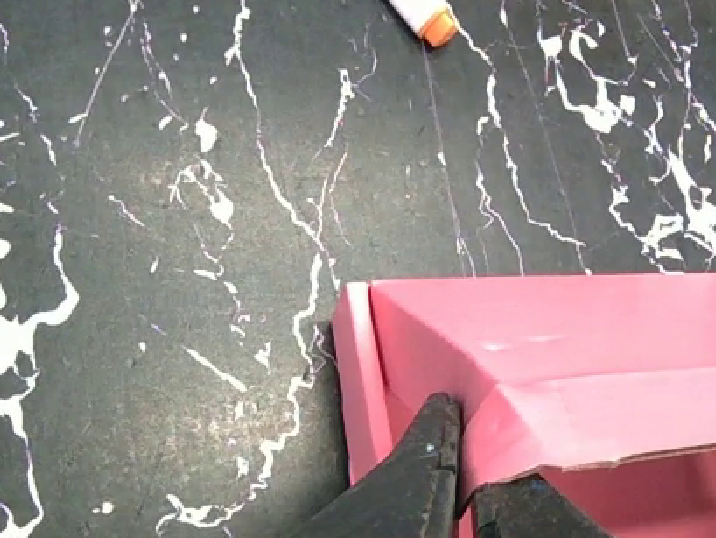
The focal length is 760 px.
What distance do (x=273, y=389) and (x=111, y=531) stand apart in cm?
5.0

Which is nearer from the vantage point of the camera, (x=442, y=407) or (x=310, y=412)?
(x=442, y=407)

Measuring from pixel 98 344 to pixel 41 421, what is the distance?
0.022 metres

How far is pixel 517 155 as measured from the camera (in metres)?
0.246

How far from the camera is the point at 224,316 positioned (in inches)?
8.09

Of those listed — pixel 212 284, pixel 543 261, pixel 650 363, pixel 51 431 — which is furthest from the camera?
pixel 543 261

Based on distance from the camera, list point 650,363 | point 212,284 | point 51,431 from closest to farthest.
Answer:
point 650,363
point 51,431
point 212,284

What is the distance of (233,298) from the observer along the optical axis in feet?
0.682

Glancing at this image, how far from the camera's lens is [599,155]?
254 mm

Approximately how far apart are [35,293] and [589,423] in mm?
143

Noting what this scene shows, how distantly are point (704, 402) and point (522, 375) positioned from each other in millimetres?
30

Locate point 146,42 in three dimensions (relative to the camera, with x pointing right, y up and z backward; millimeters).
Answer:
(-57, 62, -227)

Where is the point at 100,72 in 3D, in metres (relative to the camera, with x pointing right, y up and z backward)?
(-0.067, 0.052, -0.220)

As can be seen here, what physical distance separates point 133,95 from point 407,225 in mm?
82

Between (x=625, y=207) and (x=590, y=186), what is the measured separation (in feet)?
0.047

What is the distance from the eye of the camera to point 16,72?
21.5cm

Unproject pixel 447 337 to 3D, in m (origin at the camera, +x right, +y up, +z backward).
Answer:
(0.018, -0.013, -0.147)

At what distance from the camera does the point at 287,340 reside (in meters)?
0.207

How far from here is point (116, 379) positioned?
0.194 meters

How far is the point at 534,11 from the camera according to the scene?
268 millimetres

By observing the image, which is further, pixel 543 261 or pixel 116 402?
pixel 543 261

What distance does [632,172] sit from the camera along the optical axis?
256mm
